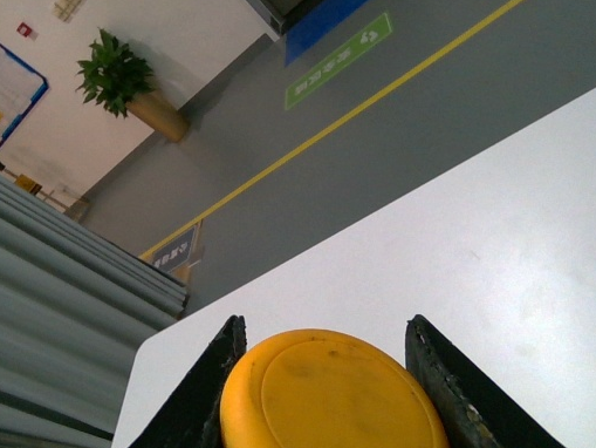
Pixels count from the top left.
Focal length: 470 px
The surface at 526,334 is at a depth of 38.2 centimeters.
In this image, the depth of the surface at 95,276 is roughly 196.4 centimeters.
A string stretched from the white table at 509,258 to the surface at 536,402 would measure 13.1 centimeters.
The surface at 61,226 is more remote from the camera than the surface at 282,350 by 188.7 centimeters.
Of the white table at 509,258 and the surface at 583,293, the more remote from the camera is the white table at 509,258.
